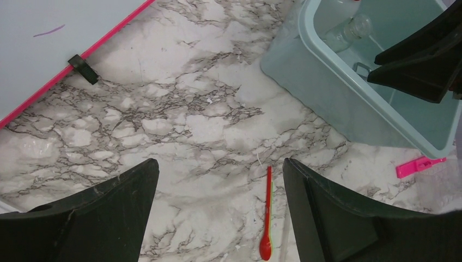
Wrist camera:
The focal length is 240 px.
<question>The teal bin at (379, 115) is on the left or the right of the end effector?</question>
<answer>Should be right.</answer>
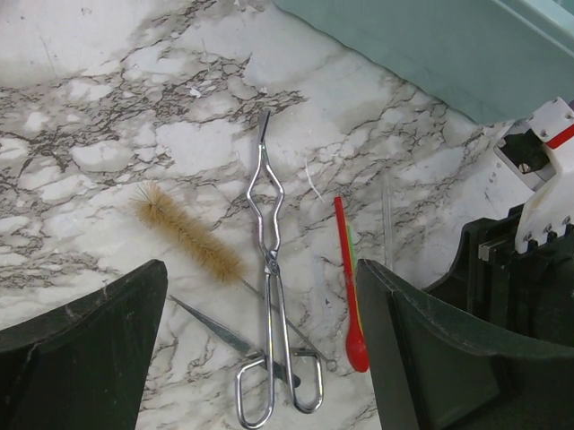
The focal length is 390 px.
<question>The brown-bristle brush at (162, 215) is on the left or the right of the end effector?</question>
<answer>Should be left.</answer>
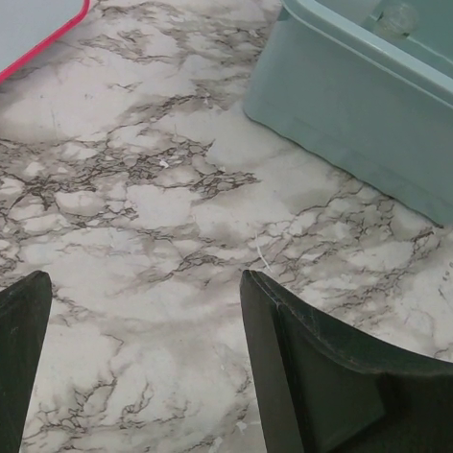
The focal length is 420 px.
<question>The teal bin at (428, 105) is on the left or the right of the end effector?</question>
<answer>Should be right.</answer>
